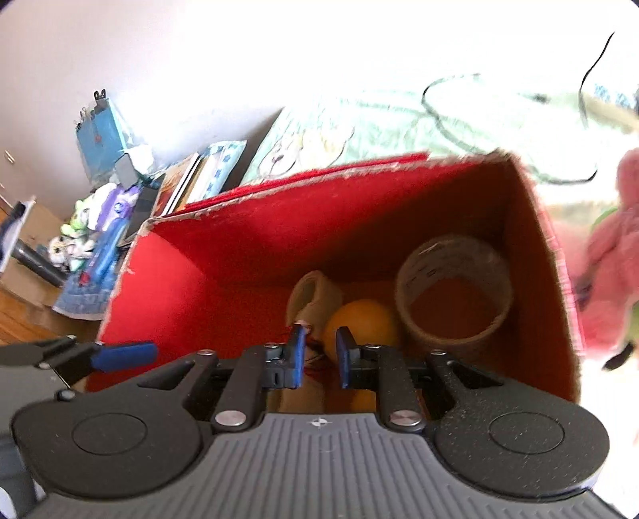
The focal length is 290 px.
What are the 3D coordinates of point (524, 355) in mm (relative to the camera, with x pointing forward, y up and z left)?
(130, -54, -112)

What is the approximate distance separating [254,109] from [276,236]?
1.352 feet

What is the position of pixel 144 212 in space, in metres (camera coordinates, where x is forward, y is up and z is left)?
(0.425, 0.074, 0.289)

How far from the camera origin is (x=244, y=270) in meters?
0.235

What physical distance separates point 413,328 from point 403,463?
11.3 centimetres

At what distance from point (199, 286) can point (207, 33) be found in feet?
1.410

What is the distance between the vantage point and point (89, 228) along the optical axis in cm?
52.6

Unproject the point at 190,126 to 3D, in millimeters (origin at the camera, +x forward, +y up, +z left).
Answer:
(535, 271, 270)

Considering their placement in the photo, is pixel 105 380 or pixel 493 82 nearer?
pixel 105 380

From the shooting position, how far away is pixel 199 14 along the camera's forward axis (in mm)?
338

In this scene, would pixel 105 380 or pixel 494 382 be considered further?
pixel 105 380

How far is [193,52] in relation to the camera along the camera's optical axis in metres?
0.400

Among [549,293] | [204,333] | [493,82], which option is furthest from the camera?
[493,82]

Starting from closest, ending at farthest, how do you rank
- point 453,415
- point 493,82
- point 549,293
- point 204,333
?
1. point 453,415
2. point 549,293
3. point 204,333
4. point 493,82

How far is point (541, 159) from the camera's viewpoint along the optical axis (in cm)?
22.6

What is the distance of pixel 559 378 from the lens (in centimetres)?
7.8

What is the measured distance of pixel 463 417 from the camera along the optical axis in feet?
0.171

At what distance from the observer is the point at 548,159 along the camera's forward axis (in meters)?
0.222

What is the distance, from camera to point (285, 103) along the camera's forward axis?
18.79 inches

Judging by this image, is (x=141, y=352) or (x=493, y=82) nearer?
(x=141, y=352)

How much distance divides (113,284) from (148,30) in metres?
0.462

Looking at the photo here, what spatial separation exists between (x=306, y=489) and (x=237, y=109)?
57.9 centimetres

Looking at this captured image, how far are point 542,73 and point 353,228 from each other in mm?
433
